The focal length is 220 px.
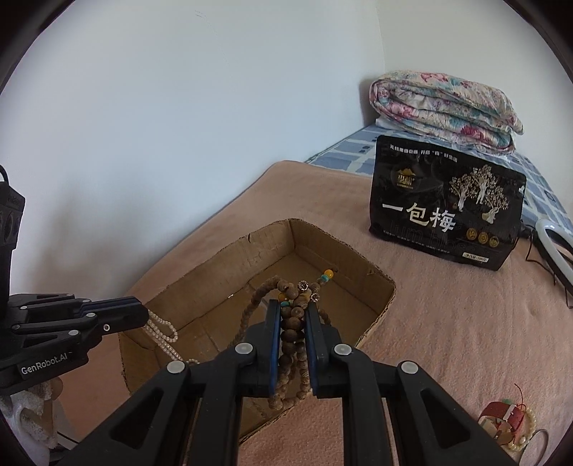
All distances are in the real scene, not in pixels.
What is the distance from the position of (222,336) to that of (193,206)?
0.28 metres

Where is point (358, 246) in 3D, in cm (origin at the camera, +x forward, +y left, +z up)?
(31.4, -10.4, 0.3)

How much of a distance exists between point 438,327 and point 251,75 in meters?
0.57

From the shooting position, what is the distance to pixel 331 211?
0.38m

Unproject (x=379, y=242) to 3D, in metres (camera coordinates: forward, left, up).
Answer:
(0.312, -0.139, 0.009)

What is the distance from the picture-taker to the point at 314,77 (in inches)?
21.03

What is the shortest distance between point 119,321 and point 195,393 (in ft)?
0.31

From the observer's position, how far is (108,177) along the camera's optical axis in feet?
0.82

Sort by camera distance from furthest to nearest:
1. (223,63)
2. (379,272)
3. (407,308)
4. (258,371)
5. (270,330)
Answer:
(223,63)
(407,308)
(379,272)
(270,330)
(258,371)

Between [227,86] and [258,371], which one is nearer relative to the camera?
[258,371]

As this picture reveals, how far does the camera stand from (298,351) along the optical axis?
0.11 m

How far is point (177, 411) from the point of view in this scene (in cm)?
4.8

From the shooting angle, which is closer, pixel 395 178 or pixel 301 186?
pixel 395 178

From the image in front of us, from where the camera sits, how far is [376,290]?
20.8 centimetres

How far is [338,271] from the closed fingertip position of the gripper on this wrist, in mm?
139

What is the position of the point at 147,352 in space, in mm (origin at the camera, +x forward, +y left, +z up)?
(209, 172, -128)

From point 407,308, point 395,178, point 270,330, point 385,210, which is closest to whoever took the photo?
point 270,330

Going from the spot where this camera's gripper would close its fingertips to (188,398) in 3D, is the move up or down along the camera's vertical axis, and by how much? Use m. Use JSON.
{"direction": "down", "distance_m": 0.017}

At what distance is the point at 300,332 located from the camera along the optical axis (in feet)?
0.35

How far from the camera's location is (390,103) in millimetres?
738

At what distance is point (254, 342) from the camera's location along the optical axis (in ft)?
0.28

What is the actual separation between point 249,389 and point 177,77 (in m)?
0.44

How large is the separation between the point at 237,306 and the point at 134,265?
23.5 centimetres

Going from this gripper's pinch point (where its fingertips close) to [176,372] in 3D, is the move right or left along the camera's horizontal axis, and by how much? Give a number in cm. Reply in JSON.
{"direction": "left", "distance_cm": 4.0}

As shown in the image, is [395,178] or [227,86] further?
[227,86]

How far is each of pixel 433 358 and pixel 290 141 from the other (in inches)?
23.04

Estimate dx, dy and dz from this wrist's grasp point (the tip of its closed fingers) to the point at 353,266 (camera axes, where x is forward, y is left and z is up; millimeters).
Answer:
(98, -69, 17)
